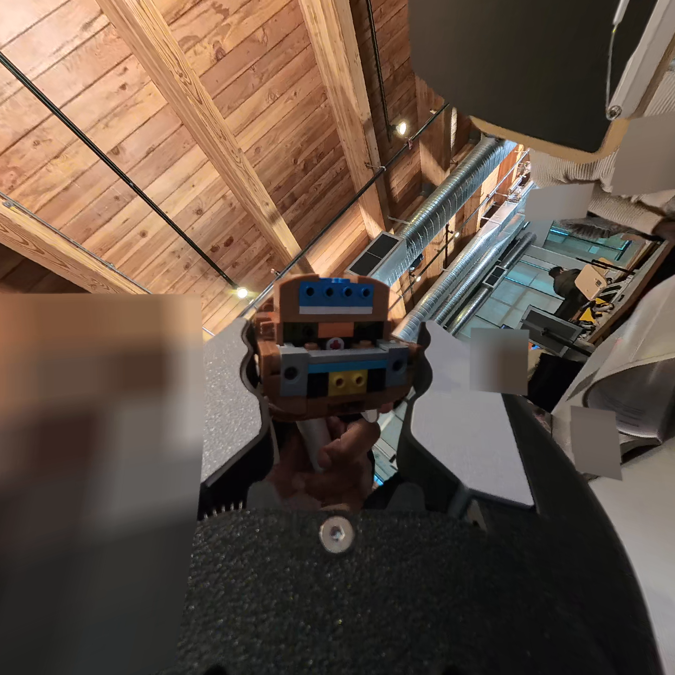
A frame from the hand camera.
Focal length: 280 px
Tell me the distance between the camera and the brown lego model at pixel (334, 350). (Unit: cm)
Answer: 11.0
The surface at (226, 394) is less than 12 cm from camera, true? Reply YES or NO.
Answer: YES
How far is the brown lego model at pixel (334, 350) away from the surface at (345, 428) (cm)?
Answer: 12.3
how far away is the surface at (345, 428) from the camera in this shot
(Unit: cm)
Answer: 21.5
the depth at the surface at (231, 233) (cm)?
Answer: 259.2
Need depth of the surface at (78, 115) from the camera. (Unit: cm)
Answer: 162.4
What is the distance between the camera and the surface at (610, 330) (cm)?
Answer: 213.3
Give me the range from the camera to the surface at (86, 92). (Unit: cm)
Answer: 160.3
